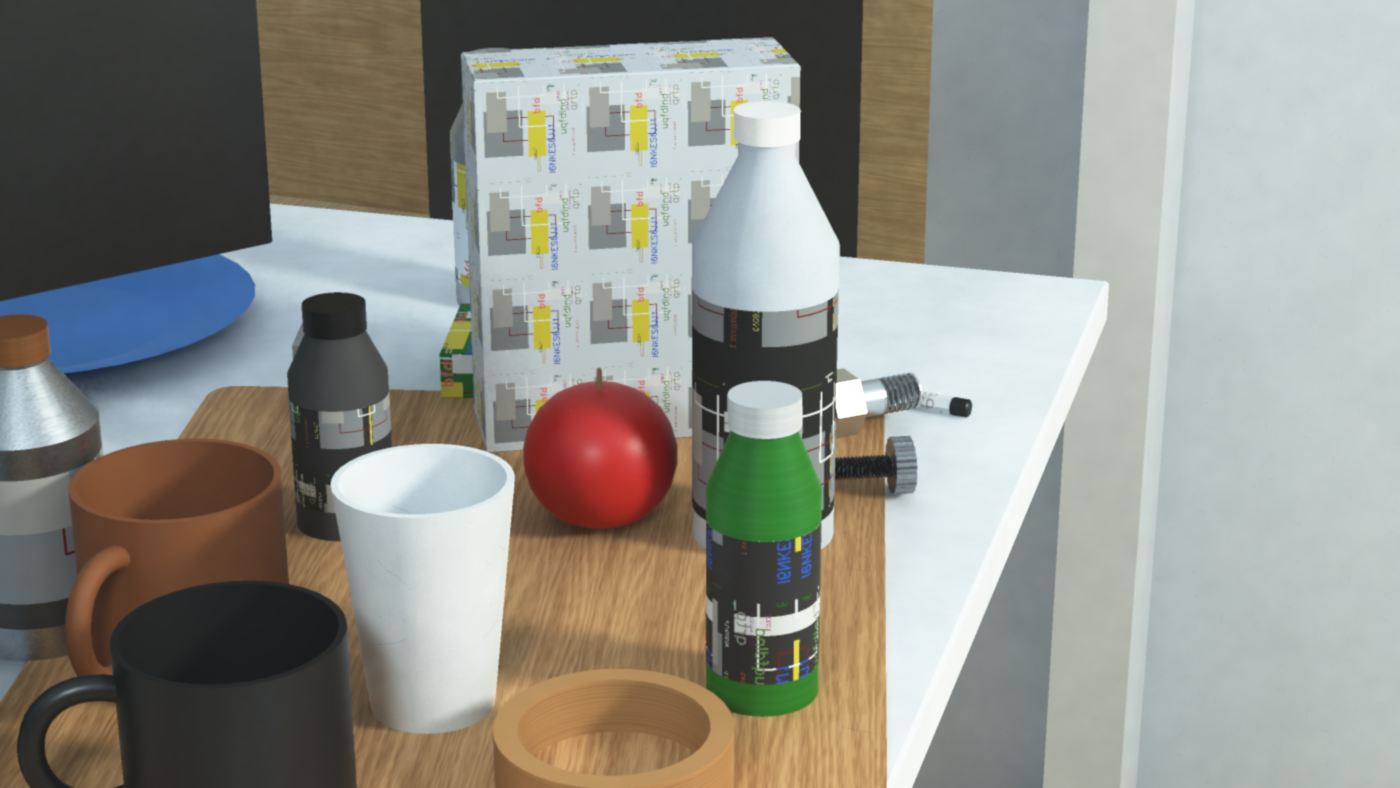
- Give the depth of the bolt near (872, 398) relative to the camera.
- About 1.30 m
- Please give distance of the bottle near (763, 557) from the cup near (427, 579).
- About 0.13 m
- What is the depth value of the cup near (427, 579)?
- About 0.98 m
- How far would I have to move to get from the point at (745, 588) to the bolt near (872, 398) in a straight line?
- About 0.31 m
